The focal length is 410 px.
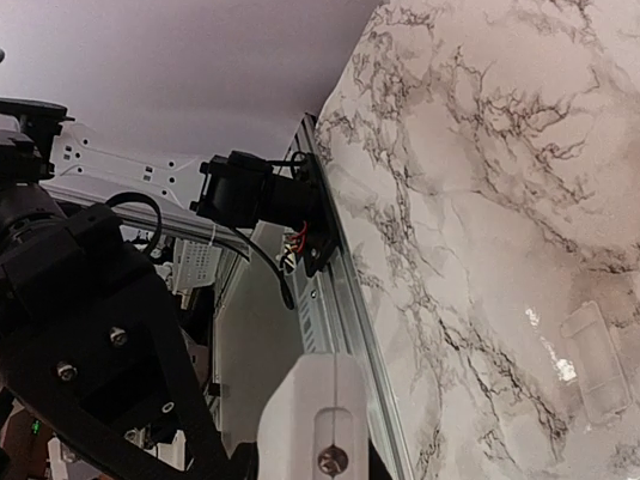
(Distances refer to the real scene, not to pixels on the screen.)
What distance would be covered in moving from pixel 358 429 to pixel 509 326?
18.4cm

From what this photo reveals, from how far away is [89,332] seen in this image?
118 mm

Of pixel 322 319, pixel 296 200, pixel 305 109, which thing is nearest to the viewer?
pixel 322 319

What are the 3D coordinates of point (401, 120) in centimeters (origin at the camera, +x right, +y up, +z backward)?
(8.0, 11.7, -38.8)

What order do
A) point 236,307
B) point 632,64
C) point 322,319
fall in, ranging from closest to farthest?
1. point 632,64
2. point 322,319
3. point 236,307

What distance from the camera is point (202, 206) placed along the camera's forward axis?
459mm

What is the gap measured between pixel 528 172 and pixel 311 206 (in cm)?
31.0

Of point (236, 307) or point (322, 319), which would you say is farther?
point (236, 307)

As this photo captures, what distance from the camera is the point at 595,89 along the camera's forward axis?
191 mm

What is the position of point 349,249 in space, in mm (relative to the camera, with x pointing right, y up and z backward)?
(31, -10, -427)

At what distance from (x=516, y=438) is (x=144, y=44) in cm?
65.2

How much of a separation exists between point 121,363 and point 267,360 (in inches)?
18.47

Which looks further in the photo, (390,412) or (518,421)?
(390,412)

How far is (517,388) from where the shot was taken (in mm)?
202

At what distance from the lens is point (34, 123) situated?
1.230 ft

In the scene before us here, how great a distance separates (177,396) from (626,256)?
200 mm

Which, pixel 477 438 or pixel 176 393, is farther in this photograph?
pixel 477 438

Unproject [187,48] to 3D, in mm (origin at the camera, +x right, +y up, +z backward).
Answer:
(-197, 292, -558)

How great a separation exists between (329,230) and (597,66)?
0.328 metres

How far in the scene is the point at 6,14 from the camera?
44.7cm

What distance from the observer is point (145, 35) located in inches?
20.91

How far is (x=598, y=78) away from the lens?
0.617 feet

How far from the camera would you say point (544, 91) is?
22.7cm
